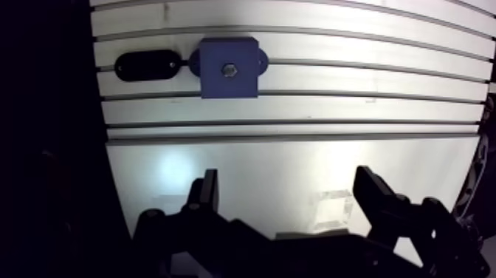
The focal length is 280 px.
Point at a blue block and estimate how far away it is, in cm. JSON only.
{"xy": [224, 51], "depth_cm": 34.2}
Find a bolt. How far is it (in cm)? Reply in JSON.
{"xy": [229, 70], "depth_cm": 35.2}
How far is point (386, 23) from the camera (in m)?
0.39
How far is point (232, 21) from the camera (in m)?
0.39
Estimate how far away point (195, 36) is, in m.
0.40
